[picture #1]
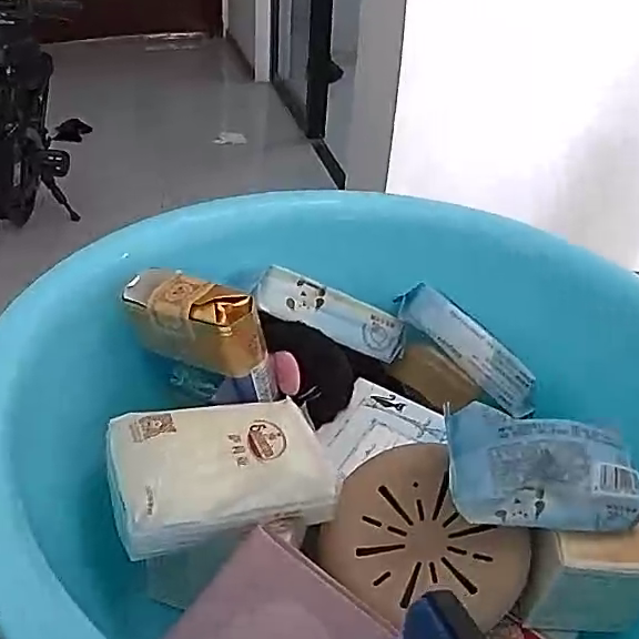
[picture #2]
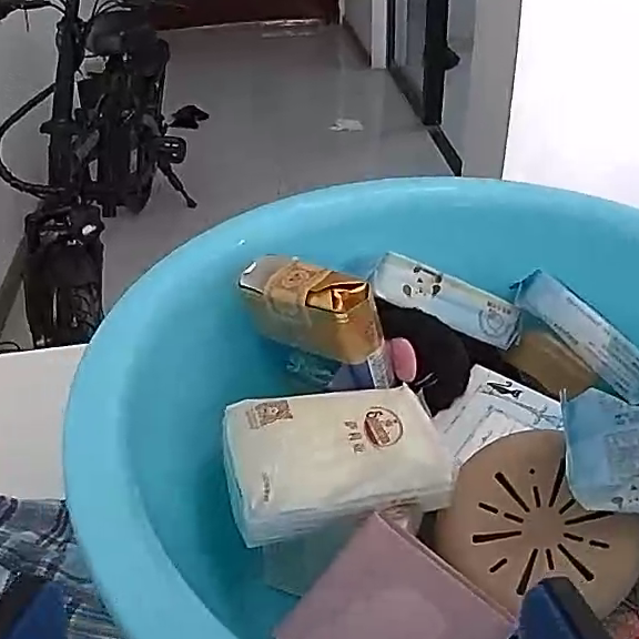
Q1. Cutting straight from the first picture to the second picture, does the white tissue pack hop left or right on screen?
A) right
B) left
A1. A)

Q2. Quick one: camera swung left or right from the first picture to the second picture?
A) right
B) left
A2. B)

